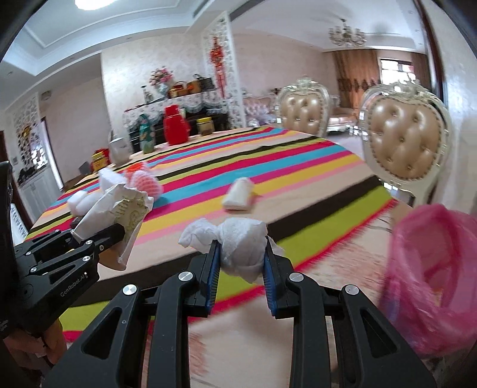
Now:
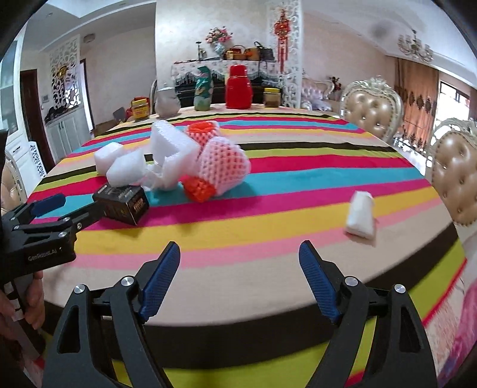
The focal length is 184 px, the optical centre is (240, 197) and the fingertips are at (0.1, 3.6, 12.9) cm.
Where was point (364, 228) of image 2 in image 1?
[236, 202]
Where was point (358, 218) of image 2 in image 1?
[231, 197]
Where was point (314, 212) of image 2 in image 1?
[207, 203]
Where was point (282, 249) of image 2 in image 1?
[176, 229]
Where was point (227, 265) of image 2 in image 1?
[140, 244]
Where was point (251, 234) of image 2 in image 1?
[158, 225]
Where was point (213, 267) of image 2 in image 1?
[132, 247]
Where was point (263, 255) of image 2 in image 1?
[163, 235]
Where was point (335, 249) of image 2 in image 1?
[213, 221]
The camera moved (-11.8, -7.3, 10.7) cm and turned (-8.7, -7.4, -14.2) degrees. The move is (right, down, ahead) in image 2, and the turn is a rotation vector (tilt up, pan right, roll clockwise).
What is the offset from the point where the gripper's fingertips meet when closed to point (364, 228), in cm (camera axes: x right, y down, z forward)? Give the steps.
In image 1: (236, 202)
Lens distortion: too large to triangulate
Depth by eye: about 19.1 cm
Right of the camera: about 15.7 cm
Down from the camera: about 3.9 cm
Offset = (right, down, depth) - fingertips = (15.7, 3.9, 19.1) - (0.1, 3.6, 12.9) = (15.6, 0.3, 6.2) cm
Is that point where the fingertips would close? no
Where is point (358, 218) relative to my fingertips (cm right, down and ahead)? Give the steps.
In image 1: (231, 197)
Lens distortion: too large to triangulate
Depth by eye: about 19.9 cm
Right of the camera: about 15.1 cm
Down from the camera: about 2.7 cm
Offset = (right, down, depth) - fingertips = (15.1, 2.7, 19.9) - (0.1, 3.6, 12.9) = (15.0, -0.9, 7.0) cm
Is that point where the fingertips would close? no
